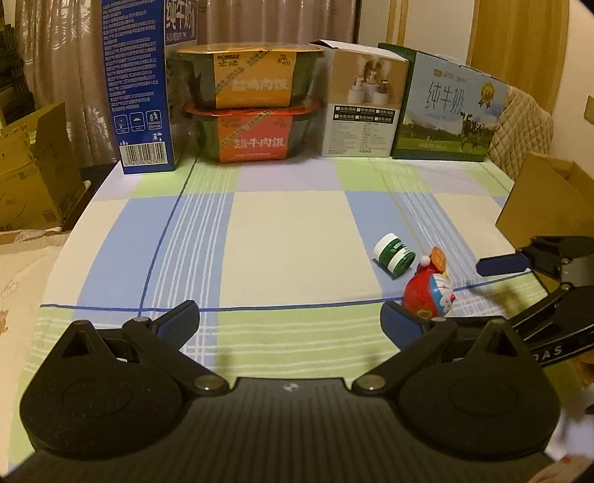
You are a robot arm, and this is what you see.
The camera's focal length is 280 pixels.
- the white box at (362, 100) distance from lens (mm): 370
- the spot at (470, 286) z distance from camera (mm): 245
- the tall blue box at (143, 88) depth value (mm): 283
